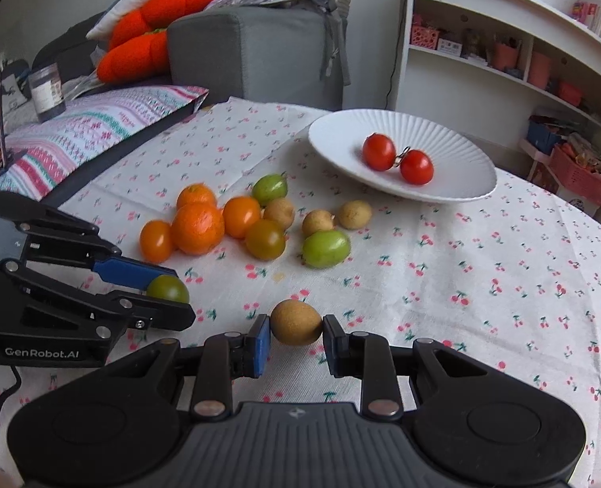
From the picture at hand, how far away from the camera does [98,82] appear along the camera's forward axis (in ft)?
2.16

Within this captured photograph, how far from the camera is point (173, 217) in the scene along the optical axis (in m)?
0.26

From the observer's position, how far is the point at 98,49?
2.380ft

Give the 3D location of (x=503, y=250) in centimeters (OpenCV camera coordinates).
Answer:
(19.7, 0.4, 23.7)

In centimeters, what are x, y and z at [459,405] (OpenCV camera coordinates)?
(3.5, 3.5, 5.0)

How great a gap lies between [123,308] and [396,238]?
210mm

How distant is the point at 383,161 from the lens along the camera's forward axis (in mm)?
296

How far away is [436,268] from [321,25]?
0.80 metres

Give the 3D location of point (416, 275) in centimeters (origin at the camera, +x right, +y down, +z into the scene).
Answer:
(8.9, 2.4, 21.5)

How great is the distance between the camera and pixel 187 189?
24.4 cm

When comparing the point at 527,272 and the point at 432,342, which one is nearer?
the point at 432,342

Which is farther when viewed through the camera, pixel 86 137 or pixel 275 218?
pixel 86 137

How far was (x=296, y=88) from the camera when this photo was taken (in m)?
0.68

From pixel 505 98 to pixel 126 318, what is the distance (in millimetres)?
1465

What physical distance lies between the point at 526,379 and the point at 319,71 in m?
0.89

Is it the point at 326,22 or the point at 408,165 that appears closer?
the point at 408,165

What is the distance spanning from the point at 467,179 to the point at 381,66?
3.446 ft

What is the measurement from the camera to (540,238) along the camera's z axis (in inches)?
9.91

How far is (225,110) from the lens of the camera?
1.508ft

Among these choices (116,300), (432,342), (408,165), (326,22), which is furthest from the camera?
(326,22)

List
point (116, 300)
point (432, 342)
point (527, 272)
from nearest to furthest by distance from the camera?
point (432, 342) < point (116, 300) < point (527, 272)

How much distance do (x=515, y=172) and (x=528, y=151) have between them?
182 mm

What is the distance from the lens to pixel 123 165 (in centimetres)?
34.4
